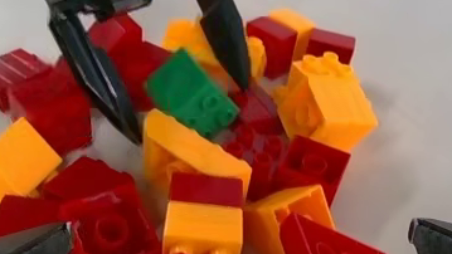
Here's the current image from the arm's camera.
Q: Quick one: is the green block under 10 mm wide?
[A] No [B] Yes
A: A
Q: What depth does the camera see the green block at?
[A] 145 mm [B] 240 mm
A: B
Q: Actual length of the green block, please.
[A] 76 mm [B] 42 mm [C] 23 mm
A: B
